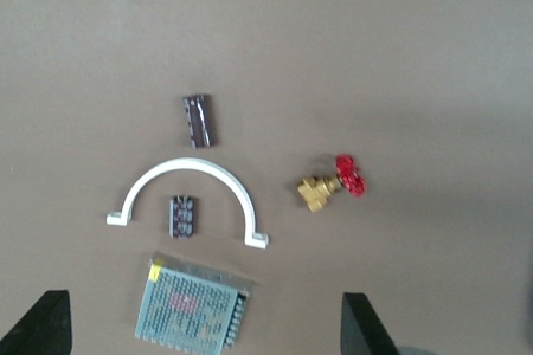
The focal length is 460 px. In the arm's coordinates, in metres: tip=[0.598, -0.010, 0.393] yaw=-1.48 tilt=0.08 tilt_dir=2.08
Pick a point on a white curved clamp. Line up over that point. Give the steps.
White curved clamp: pixel (192, 163)
Spot straight below the gripper: (250, 155)
Gap right in the image ≈ -0.068 m
Gap up in the image ≈ -0.006 m
Image right, in the arm's axes = (cos(yaw), sin(yaw)) = (cos(-1.48), sin(-1.48)) = (0.091, -0.996)
Image up, in the arm's axes = (-sin(yaw), cos(yaw)) = (0.996, 0.091)
Move = gap right * image right + gap up * image up = -0.068 * (0.091, -0.996) + (-0.006) * (0.996, 0.091) = (-0.012, 0.067) m
Goal = tip + move = (0.598, -0.010) + (-0.012, 0.067) = (0.586, 0.057) m
Length of the move = sqrt((-0.012)^2 + 0.067^2) = 0.068 m
Lined up before the move (within 0.02 m)? 0.068 >= 0.02, so no
